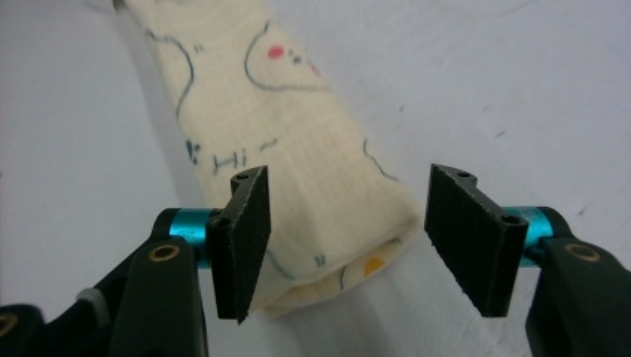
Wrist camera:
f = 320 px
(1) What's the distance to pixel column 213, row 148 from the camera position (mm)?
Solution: 142 mm
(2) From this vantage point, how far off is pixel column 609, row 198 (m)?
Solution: 0.121 m
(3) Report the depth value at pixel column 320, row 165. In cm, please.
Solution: 11.7 cm
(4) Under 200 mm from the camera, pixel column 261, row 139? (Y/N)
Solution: Y
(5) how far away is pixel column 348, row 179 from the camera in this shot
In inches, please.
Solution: 4.4 in
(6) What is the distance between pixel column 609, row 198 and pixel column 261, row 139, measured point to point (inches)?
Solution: 5.4 in
